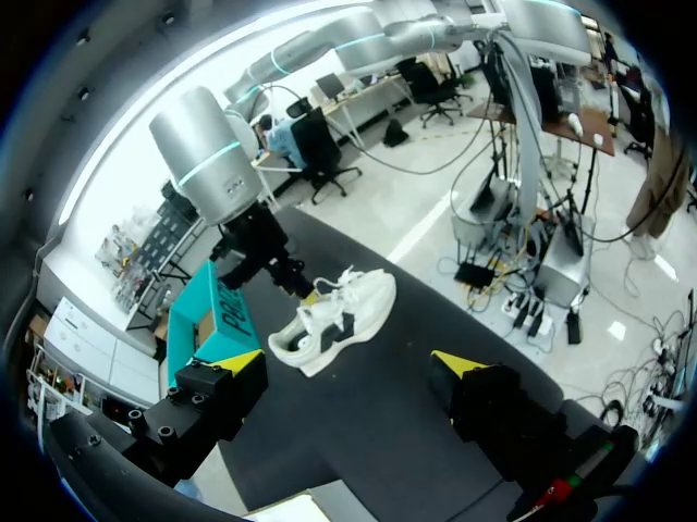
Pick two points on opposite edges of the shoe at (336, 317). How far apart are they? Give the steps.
Actual size ≈ 25.6 cm
Edges: (296, 366), (376, 270)
Size in the image = sqrt((376 - 296)^2 + (366 - 270)^2) = 125 px
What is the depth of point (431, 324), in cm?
41.0
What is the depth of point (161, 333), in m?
2.339
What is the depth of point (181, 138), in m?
0.177
